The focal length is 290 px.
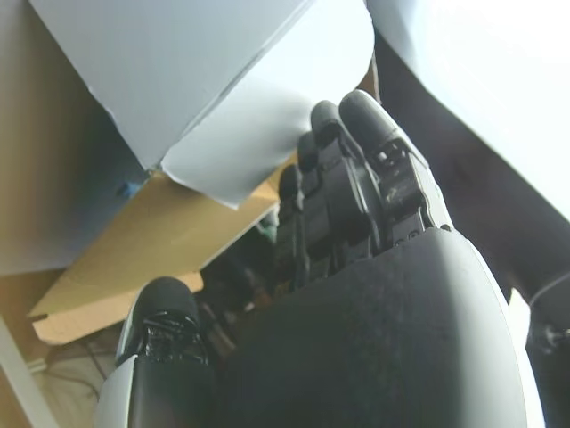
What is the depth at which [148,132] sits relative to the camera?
145 millimetres

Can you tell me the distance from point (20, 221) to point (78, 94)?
0.591ft

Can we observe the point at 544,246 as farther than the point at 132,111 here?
Yes

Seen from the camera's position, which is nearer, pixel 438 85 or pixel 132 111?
pixel 132 111

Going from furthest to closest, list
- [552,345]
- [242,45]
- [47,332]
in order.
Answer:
[552,345] → [47,332] → [242,45]

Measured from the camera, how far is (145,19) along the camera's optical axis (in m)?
0.146

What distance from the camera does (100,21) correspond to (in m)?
0.156

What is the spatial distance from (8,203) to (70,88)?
153mm

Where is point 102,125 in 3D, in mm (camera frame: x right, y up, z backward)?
(-209, 106, -301)

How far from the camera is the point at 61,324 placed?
190 mm

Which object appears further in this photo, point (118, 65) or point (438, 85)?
point (438, 85)

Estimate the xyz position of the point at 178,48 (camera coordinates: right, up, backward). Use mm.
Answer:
(-61, 86, -139)

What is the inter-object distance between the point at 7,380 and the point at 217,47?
66.1cm

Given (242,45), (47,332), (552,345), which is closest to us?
(242,45)

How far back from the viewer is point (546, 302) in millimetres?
379

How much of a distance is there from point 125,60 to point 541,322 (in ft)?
1.636

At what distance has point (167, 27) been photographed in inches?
5.58

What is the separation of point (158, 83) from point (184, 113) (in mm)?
23

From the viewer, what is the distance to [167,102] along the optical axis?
14.1 cm

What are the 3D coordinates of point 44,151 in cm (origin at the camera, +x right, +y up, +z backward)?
(-25.4, 7.5, -28.1)

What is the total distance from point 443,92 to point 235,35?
15.45 inches

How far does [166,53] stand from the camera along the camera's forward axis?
14.2cm

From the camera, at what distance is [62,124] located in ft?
0.892
